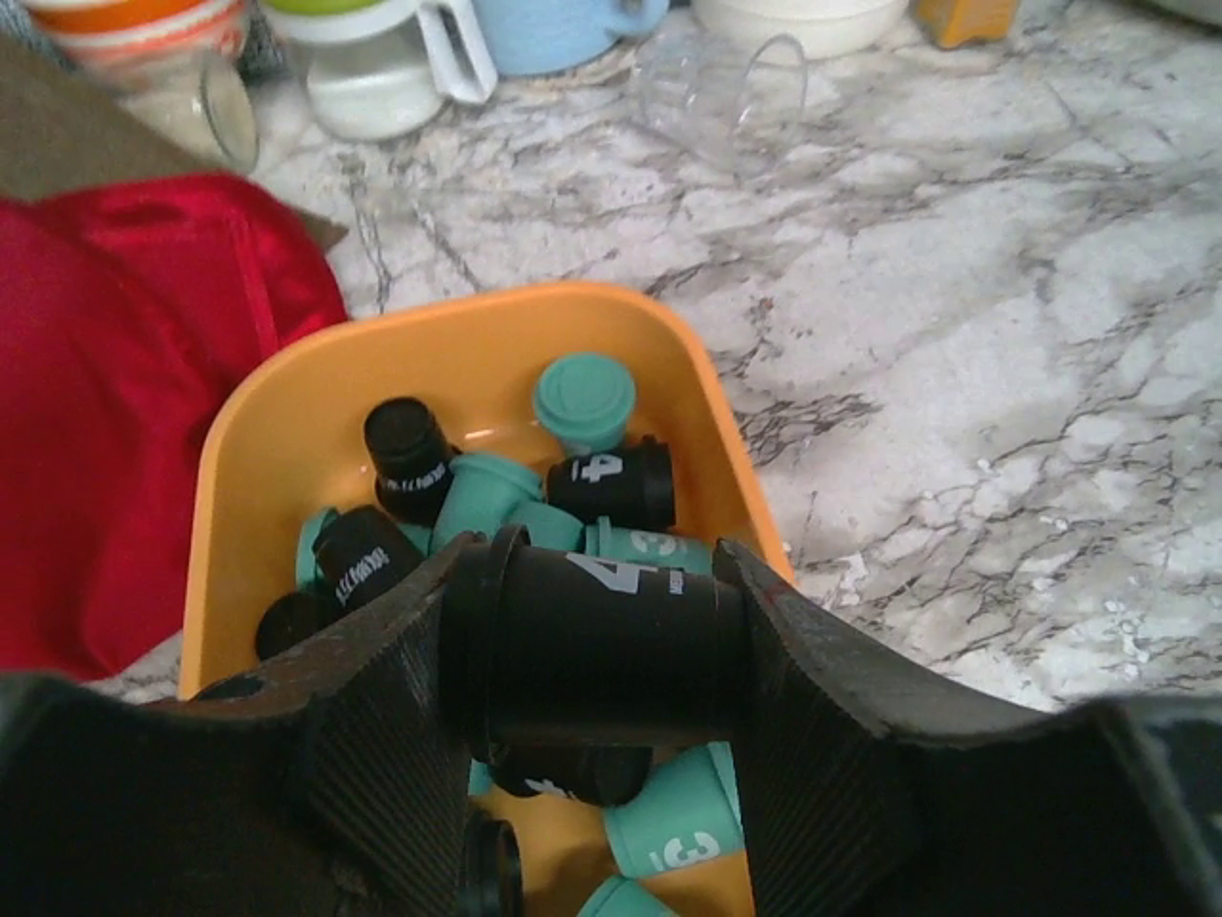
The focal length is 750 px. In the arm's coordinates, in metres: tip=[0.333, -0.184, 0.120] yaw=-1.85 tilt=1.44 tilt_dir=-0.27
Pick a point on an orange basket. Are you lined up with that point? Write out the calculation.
Orange basket: at (287, 457)
Going straight down, the gripper lands at: (609, 703)
Gap right in the picture: about -0.113 m
Gap up in the picture: about 0.077 m
Picture right, in the arm's axes = (cos(yaw), sin(yaw)) = (cos(-1.85), sin(-1.85)) = (-0.276, -0.961)
Picture up, in the arm's axes = (-sin(yaw), cos(yaw)) = (0.961, -0.276)
Move = gap right * picture right + gap up * picture up = -0.113 * (-0.276, -0.961) + 0.077 * (0.961, -0.276) = (0.105, 0.087) m
Target = tip + move = (0.333, -0.184) + (0.105, 0.087) = (0.438, -0.097) m
Length of the move = sqrt(0.105^2 + 0.087^2) = 0.136 m
Lined up (within 0.02 m)? 0.136 >= 0.02, so no
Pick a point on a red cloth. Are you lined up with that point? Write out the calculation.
Red cloth: at (149, 291)
Going straight down, the gripper lands at: (609, 703)
Gap right in the picture: about -0.192 m
Gap up in the picture: about 0.163 m
Picture right, in the arm's axes = (cos(yaw), sin(yaw)) = (cos(-1.85), sin(-1.85)) = (-0.276, -0.961)
Picture up, in the arm's axes = (-sin(yaw), cos(yaw)) = (0.961, -0.276)
Move = gap right * picture right + gap up * picture up = -0.192 * (-0.276, -0.961) + 0.163 * (0.961, -0.276) = (0.210, 0.140) m
Target = tip + move = (0.333, -0.184) + (0.210, 0.140) = (0.543, -0.044) m
Length of the move = sqrt(0.210^2 + 0.140^2) = 0.252 m
Lined up (within 0.02 m)? 0.252 >= 0.02, so no
